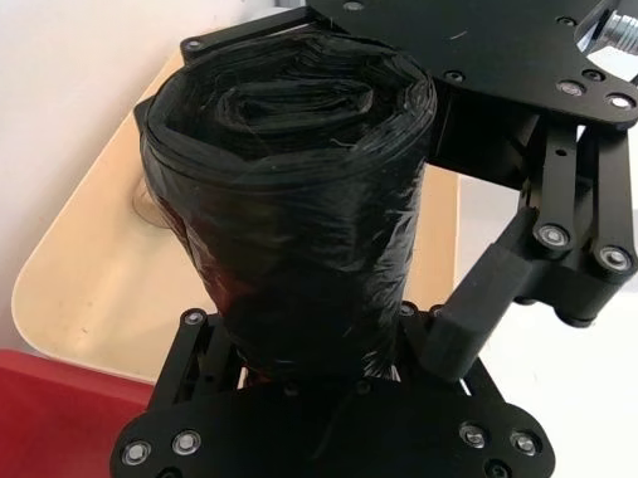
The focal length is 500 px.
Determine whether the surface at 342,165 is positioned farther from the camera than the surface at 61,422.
No
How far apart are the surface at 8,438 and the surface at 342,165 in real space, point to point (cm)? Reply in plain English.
Close to 28.7 cm.
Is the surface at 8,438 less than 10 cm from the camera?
No
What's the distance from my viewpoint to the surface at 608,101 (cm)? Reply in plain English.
The camera is 10.4 cm from the surface at 608,101.
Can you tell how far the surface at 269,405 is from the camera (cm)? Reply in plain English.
Its depth is about 10.7 cm.
